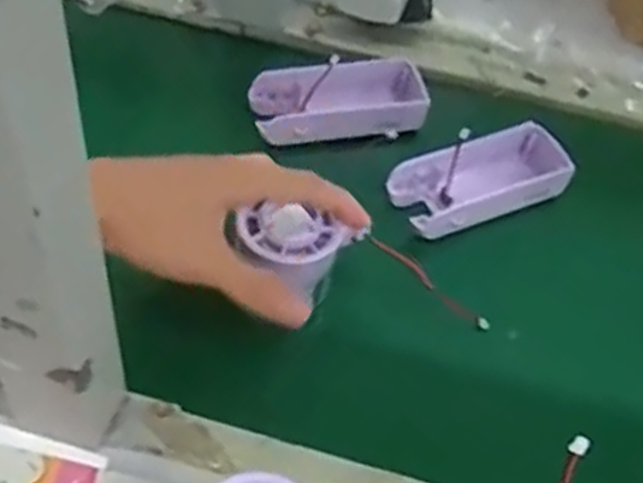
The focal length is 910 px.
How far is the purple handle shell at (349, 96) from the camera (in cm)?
58.4
